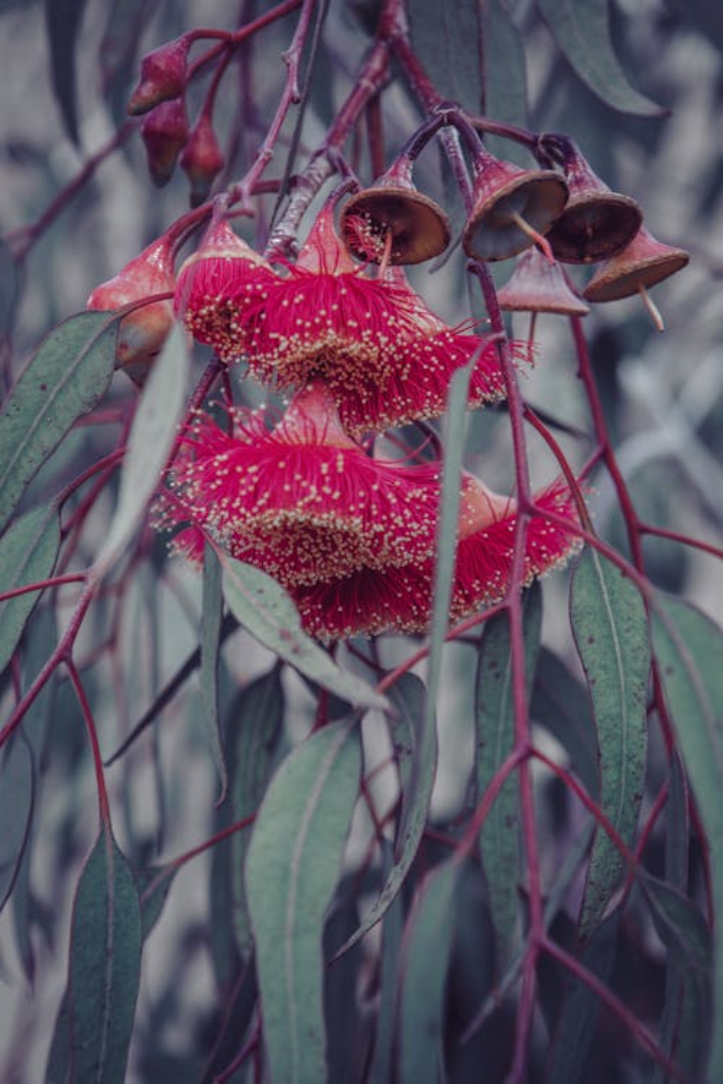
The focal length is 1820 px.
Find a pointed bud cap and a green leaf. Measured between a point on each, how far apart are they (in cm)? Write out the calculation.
Pointed bud cap: pixel (143, 318), depth ≈ 33.2 cm
Green leaf: pixel (613, 711), depth ≈ 32.7 cm
Offset across the image ≈ 11.1 cm
Depth offset = 33.2 - 32.7 = 0.5 cm
Total distance = √(offset across the image² + depth offset²) = √(11.1² + 0.5²) = 11.1 cm
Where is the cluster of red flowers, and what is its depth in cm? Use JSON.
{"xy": [323, 442], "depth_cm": 32.5}
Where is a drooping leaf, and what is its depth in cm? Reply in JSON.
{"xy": [495, 756], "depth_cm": 35.1}
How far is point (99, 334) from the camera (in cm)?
32.6
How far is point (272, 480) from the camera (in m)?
0.324
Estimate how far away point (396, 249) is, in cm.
32.1
